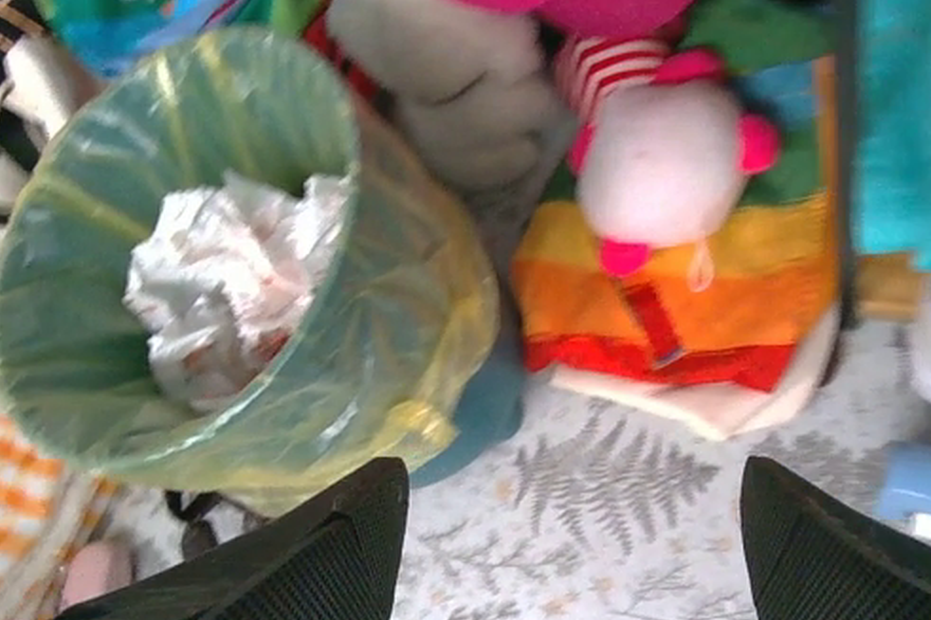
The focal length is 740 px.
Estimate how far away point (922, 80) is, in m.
0.277
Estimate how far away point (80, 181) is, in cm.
43.5
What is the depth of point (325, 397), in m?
0.353
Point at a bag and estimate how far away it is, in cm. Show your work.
Location: (389, 273)
Endpoints: (73, 461), (400, 144)
Apparent span = √((400 − 73)² + (461 − 144)²) = 455 px
Actual span ≈ 22.1 cm
Distance from the camera = focal length × actual span ÷ apparent span = 740 × 22.1 ÷ 455 = 35.9 cm
